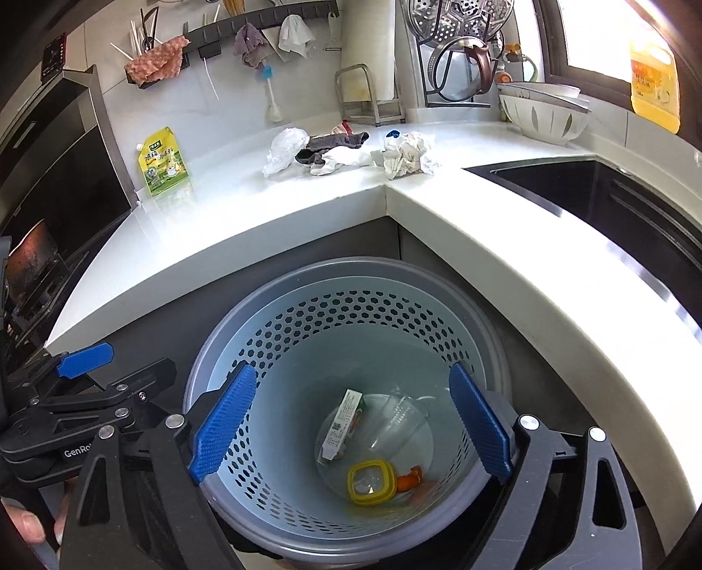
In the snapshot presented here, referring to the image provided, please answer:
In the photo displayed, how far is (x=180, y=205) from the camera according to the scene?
0.37 m

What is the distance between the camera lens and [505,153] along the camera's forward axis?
30.3 centimetres

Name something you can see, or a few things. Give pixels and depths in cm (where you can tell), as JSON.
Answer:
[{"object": "yellow ring lid", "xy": [371, 482]}, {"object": "green-and-white box", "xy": [342, 423], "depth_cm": 36.5}, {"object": "crumpled white paper", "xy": [407, 156], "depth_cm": 23.8}, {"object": "orange scrap", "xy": [407, 480], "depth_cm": 31.3}, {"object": "dish rack", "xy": [436, 78], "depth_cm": 41.3}, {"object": "dark sink", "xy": [592, 197]}]

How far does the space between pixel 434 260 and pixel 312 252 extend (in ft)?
0.40

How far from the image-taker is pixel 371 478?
323 mm

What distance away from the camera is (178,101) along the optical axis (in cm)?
46.7

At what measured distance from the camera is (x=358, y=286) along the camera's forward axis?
0.28 m

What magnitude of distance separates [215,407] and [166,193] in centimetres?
69.9

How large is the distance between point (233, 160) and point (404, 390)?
64.4 centimetres

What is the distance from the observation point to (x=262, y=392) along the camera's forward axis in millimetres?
295

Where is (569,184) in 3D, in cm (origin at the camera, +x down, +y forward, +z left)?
(-19.2, 31.1, -36.3)

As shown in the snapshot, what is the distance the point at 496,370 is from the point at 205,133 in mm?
825

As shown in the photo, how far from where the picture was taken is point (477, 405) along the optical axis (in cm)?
8.2

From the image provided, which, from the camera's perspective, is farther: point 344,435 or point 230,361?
point 344,435

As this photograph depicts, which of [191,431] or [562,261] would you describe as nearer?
[191,431]

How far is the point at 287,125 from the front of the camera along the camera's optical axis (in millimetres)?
640

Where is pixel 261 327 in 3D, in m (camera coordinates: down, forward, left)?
(0.030, 0.282, 0.099)

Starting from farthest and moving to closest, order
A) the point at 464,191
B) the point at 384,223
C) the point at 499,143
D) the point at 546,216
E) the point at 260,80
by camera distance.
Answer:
the point at 260,80, the point at 499,143, the point at 384,223, the point at 464,191, the point at 546,216
